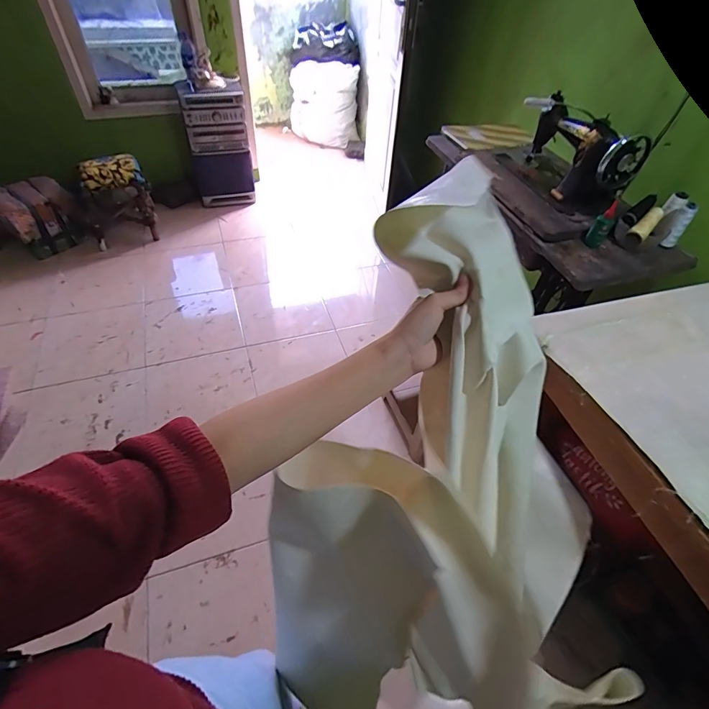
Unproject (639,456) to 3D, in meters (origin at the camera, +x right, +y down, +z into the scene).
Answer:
(0.471, 0.168, 0.669)

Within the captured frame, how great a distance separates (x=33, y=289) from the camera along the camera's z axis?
71.64 inches

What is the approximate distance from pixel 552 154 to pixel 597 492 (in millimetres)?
1017

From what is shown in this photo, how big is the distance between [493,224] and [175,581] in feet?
3.951

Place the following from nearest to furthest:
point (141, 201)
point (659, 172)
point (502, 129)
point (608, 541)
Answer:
1. point (608, 541)
2. point (659, 172)
3. point (502, 129)
4. point (141, 201)

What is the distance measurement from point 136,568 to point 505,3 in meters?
1.847

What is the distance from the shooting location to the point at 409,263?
16.85 inches

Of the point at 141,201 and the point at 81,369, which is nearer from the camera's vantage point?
the point at 81,369

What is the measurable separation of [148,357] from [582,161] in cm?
160.7

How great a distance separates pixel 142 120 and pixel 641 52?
85.87 inches

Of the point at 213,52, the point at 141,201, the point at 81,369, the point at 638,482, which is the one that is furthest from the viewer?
the point at 141,201

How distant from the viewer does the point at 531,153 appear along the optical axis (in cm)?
125.5

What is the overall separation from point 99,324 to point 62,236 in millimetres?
593

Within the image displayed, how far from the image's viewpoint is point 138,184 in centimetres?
197.1

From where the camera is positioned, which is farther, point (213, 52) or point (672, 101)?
point (213, 52)

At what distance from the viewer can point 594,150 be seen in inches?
40.14

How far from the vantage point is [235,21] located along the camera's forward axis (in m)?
1.759

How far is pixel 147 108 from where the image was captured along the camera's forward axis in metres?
2.101

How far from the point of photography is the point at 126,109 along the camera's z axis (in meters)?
2.107

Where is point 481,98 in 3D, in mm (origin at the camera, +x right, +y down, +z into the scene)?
(505, -1016, 1613)

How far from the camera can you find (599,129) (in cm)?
99.3

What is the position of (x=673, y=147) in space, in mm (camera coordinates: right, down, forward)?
(835, -543, 1062)

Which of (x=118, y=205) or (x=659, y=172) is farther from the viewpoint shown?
(x=118, y=205)
